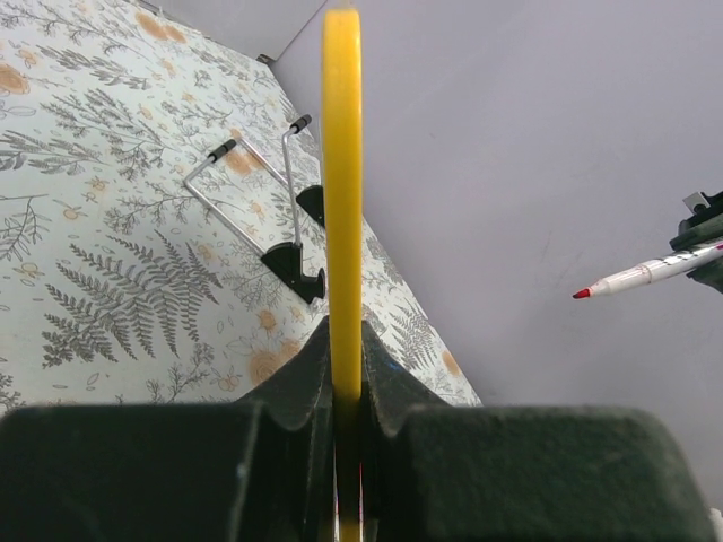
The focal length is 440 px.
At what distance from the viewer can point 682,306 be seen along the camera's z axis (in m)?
0.580

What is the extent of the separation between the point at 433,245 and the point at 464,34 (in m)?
0.318

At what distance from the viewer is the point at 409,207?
2.380 ft

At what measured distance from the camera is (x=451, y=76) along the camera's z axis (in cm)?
66.8

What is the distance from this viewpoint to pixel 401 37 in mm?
696

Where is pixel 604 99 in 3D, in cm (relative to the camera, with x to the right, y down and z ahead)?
(33.5, -23.3, 58.2)

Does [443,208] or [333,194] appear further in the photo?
[443,208]

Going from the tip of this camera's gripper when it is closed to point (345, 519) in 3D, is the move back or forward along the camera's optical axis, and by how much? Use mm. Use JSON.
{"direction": "back", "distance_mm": 47}

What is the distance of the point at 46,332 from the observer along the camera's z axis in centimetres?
25.0

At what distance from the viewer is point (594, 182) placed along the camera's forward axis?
602 millimetres

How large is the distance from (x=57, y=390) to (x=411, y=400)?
0.770 feet

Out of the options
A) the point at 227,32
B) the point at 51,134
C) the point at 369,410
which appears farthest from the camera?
the point at 227,32

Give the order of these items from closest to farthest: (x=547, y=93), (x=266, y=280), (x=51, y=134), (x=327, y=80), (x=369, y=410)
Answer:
(x=327, y=80)
(x=369, y=410)
(x=51, y=134)
(x=266, y=280)
(x=547, y=93)

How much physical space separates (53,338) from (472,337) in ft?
1.927

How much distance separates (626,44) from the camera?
56.4 centimetres

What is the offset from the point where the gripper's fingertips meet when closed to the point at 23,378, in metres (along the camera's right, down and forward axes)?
(-0.171, 0.036, 0.079)

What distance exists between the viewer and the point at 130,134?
396 millimetres

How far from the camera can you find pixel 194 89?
0.527m

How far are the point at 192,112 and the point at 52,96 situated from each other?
0.162 m

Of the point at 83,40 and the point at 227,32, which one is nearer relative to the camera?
the point at 83,40

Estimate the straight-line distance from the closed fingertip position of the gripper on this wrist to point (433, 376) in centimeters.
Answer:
47.1

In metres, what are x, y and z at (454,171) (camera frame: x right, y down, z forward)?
(0.158, -0.161, 0.685)

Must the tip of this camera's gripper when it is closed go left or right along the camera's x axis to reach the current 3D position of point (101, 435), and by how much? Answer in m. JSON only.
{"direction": "left", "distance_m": 0.017}

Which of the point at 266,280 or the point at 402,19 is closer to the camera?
the point at 266,280

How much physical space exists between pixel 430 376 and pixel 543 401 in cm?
22.1

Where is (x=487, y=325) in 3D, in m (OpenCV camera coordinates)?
(0.212, 0.080, 0.696)

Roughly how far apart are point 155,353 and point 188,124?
0.285 metres
